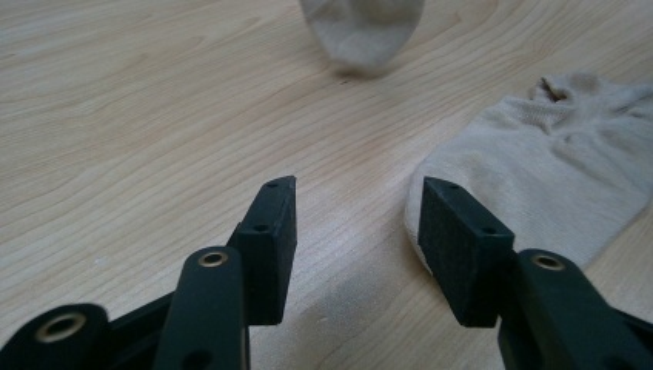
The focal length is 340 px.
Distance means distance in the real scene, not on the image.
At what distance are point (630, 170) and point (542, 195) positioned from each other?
0.153ft

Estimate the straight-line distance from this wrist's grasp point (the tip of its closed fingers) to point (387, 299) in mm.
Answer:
40

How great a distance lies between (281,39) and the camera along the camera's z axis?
0.818ft

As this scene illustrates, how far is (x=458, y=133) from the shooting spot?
183 mm

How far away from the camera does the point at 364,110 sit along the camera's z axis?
0.20 meters

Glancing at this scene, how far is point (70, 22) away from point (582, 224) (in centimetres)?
37.4

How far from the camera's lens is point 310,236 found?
143 millimetres

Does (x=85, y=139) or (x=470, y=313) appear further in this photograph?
(x=85, y=139)

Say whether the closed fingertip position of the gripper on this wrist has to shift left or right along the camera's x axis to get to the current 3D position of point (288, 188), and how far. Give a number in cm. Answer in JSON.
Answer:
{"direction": "left", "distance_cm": 2.0}

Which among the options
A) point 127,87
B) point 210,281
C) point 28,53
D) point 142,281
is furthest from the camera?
point 28,53

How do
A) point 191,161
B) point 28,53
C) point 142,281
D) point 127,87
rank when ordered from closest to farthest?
point 142,281, point 191,161, point 127,87, point 28,53

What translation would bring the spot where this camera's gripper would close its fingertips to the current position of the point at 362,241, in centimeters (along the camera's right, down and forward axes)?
(0.6, 1.6, 2.8)

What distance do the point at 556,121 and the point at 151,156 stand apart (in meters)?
0.22

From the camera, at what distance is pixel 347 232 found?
0.14 metres

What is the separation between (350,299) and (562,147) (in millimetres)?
134

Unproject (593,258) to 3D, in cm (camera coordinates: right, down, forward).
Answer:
(10.9, 3.0, 13.5)

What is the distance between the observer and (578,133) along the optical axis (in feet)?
0.56

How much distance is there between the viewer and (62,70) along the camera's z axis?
0.23 m

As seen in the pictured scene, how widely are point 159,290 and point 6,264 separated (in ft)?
0.22

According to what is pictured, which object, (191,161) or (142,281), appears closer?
(142,281)

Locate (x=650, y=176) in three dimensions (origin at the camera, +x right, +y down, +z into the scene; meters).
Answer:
(0.155, -0.004, 0.159)

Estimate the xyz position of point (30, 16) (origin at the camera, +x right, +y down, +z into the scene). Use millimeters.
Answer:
(-245, -139, 275)

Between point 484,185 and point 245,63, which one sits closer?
point 484,185

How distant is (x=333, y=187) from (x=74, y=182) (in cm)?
12.6

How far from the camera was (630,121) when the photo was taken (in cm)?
17.6

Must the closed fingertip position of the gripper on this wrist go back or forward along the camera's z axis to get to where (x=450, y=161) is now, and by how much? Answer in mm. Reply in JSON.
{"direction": "forward", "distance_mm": 34}

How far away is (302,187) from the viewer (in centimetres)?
16.0
